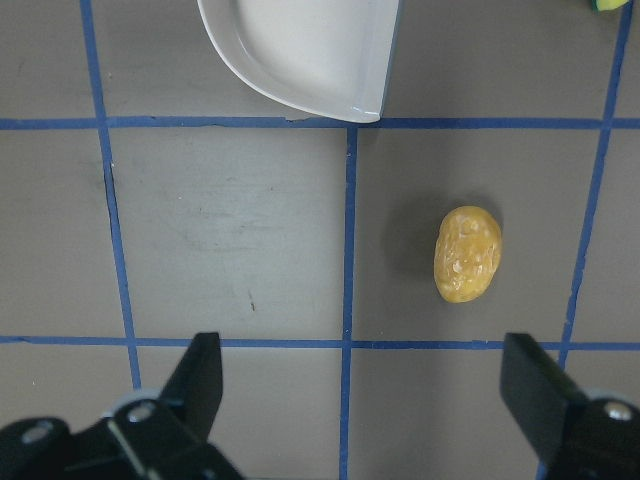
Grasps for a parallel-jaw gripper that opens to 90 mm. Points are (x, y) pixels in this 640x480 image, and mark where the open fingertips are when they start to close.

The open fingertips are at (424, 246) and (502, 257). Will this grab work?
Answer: Yes

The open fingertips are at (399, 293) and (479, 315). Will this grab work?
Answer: No

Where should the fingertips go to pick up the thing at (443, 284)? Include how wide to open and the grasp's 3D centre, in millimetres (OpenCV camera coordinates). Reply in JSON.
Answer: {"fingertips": [[423, 240], [501, 265]], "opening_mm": 83, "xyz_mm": [137, 14, 457]}

